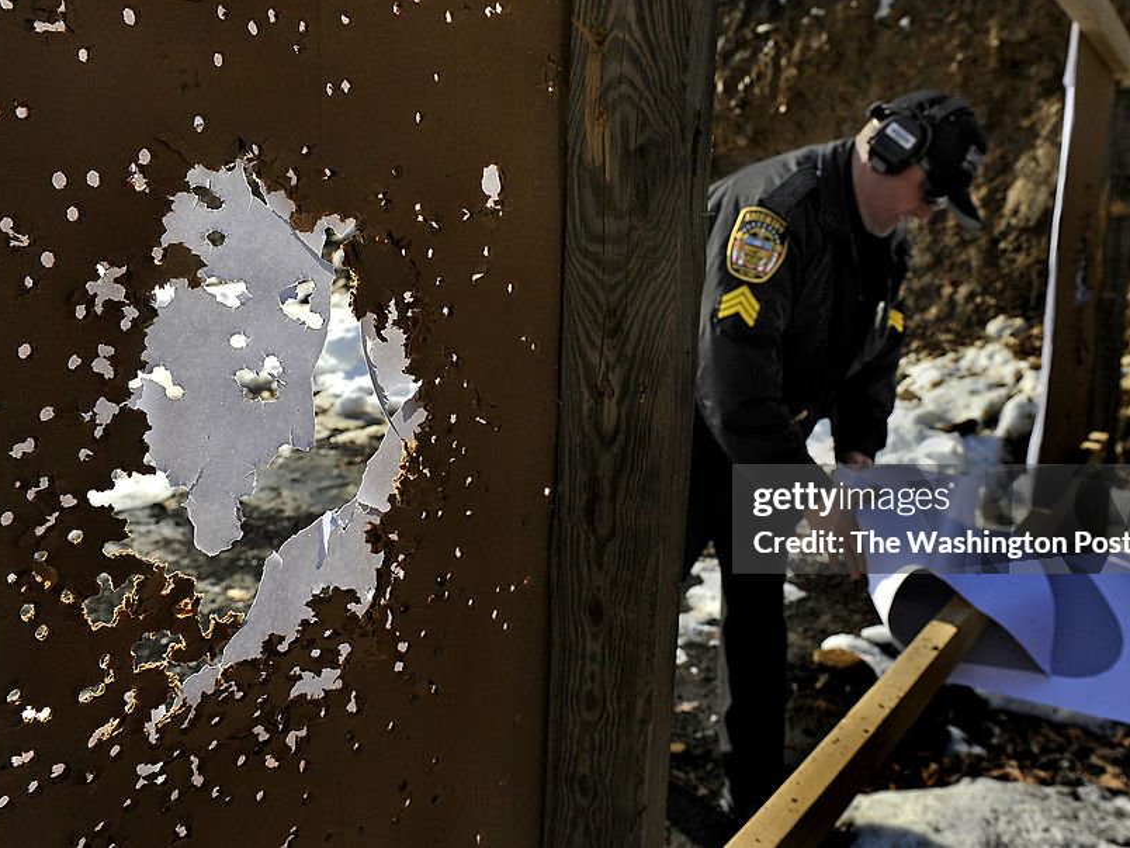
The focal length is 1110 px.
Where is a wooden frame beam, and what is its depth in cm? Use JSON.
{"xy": [866, 736], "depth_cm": 176.9}
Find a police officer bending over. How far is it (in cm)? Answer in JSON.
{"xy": [804, 356], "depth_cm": 199.4}
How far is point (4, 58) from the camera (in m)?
0.73
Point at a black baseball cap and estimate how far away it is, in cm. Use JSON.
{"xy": [949, 149], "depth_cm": 194.4}
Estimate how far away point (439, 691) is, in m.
1.00
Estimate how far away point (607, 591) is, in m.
1.12
